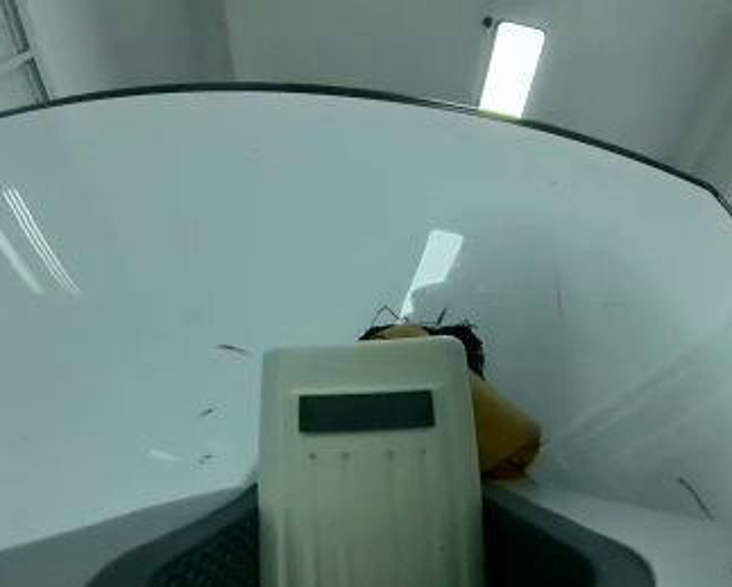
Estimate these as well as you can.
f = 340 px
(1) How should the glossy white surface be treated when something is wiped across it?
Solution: It should be wiped with light, even pressure and a soft material to avoid scratching it.
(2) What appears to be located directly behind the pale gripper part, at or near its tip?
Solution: A yellowish-brown object with a ragged black edge appears to be at the gripper's tip.
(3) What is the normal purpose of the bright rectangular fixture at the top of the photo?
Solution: It is normally used to illuminate the room.
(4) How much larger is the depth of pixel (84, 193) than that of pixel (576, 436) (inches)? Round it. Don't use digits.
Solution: Three inches.
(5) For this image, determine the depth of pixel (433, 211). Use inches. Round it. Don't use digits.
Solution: Nine inches.
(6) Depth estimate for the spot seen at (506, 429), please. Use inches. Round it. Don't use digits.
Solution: Four inches.
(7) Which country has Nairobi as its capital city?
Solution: Nairobi is the capital city of Kenya.
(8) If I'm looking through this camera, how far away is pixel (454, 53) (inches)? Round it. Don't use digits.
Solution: Sixty-two inches.
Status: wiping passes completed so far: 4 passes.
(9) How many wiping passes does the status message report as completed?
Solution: 4 passes.
